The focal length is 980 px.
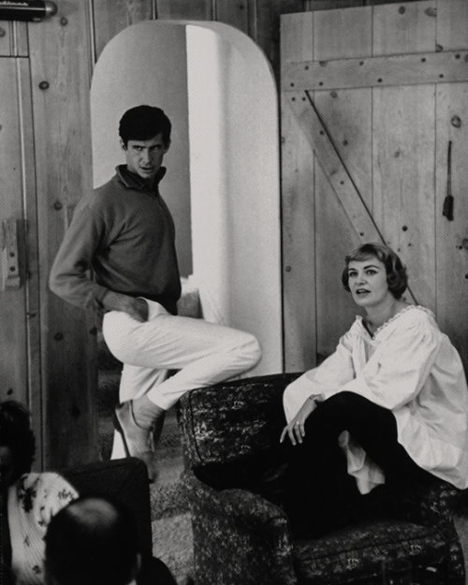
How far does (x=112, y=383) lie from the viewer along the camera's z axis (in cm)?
469

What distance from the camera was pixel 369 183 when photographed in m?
4.32

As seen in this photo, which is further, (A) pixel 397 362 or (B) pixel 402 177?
(B) pixel 402 177

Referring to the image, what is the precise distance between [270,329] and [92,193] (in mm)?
1257

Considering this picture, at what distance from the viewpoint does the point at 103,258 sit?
384 cm

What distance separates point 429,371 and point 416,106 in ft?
4.68

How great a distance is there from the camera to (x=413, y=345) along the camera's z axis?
326 cm

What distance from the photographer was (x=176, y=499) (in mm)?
4281

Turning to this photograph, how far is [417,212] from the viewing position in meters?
4.25

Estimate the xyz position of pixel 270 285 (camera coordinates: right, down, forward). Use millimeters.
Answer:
(170, -31, 4621)

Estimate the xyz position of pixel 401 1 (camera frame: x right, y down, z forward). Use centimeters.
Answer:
(73, -127, 426)

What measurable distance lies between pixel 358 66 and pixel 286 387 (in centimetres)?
154

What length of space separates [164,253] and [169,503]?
3.72 feet

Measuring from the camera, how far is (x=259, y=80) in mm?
4473

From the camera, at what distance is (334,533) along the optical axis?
122 inches

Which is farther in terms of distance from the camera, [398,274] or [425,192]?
[425,192]

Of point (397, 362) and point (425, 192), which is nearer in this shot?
point (397, 362)

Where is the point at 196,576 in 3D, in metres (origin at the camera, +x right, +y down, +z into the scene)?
(-0.13, 0.96, 3.32)

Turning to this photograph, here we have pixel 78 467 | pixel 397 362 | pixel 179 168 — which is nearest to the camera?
pixel 78 467

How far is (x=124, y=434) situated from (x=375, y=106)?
5.80 feet

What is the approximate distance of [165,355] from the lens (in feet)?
12.4

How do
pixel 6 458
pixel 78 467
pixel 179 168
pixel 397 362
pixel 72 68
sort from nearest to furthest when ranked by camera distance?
pixel 6 458 → pixel 78 467 → pixel 397 362 → pixel 72 68 → pixel 179 168

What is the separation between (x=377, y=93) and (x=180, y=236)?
2.40 metres
